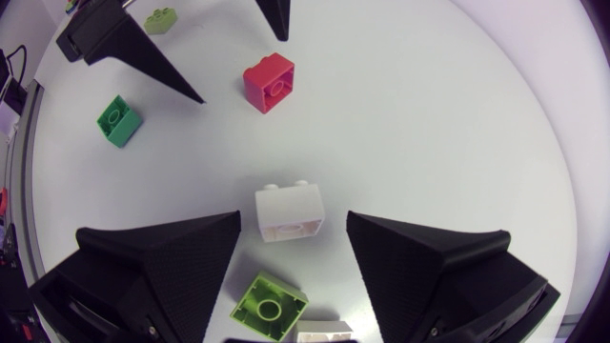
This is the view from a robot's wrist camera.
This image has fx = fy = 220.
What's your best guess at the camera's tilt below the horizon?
72 deg
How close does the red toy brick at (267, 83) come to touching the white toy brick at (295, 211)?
5.9 centimeters
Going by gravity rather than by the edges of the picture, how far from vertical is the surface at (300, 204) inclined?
77 deg
